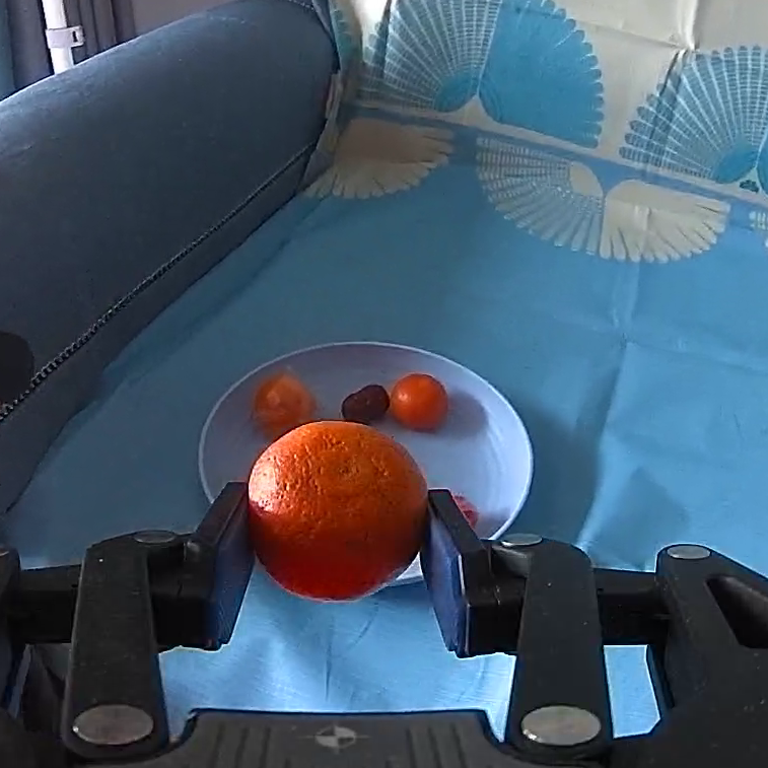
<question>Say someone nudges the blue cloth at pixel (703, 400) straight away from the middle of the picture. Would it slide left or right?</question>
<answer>right</answer>
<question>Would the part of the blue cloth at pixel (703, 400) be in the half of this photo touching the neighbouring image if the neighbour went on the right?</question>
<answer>yes</answer>
